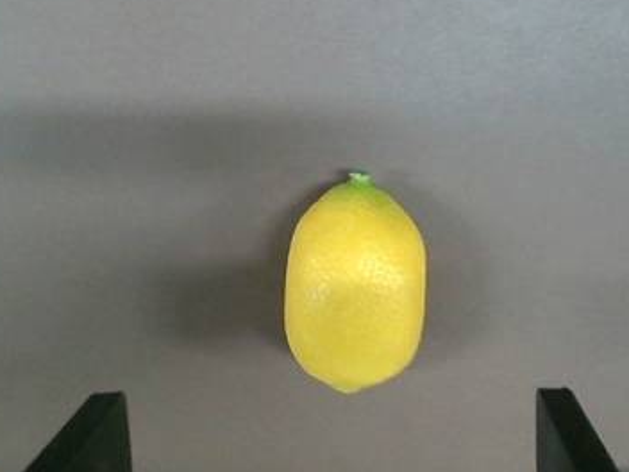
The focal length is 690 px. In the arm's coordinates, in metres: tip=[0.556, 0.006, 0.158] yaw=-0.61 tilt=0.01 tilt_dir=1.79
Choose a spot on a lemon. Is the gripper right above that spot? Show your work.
Lemon: at (358, 256)
Spot straight below the gripper: (350, 276)
Error right in the image ~ 0.003 m
Error up in the image ~ 0.007 m
Image right, in the arm's axes = (cos(yaw), sin(yaw)) = (cos(-0.61), sin(-0.61)) = (0.820, -0.573)
Image up, in the arm's axes = (-sin(yaw), cos(yaw)) = (0.573, 0.820)
Move = error right * image right + error up * image up = 0.003 * (0.820, -0.573) + 0.007 * (0.573, 0.820) = (0.006, 0.004) m
Goal = tip + move = (0.556, 0.006) + (0.006, 0.004) = (0.562, 0.010) m
Length of the move = sqrt(0.006**2 + 0.004**2) = 0.007 m
Lined up (within 0.02 m)? 0.007 < 0.02, so yes
